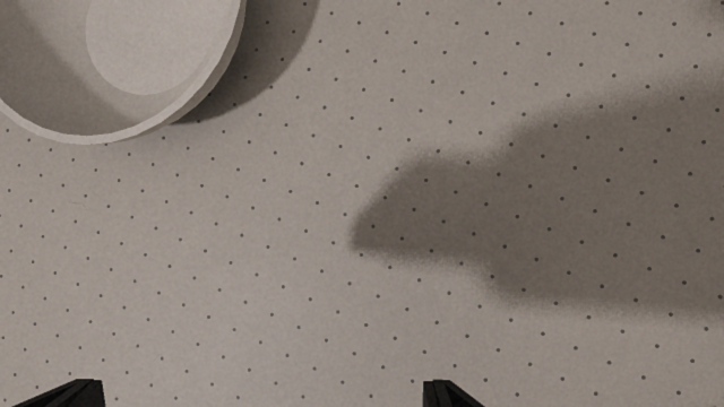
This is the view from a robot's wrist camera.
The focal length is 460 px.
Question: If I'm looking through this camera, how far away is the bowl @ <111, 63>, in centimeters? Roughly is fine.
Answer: ~19 centimeters

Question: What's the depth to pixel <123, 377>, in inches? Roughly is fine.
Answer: ~7 inches

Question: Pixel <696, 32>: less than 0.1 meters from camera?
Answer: no

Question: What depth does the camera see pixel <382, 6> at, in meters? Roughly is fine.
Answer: ~0.17 meters

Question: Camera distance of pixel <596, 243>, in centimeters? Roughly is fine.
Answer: ~16 centimeters

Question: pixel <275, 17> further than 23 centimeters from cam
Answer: no

